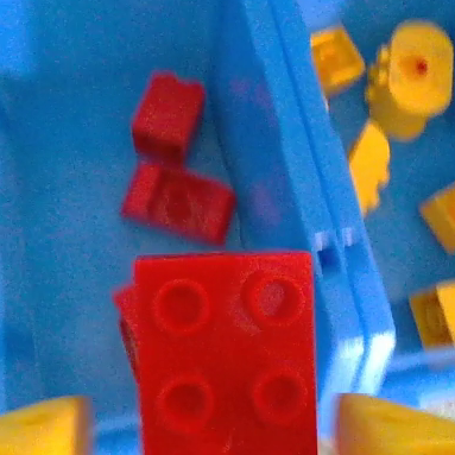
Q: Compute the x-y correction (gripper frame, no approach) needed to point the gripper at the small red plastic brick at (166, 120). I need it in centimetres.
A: left: 2.4 cm; up: 2.2 cm
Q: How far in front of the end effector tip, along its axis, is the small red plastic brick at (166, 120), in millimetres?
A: approx. 199 mm
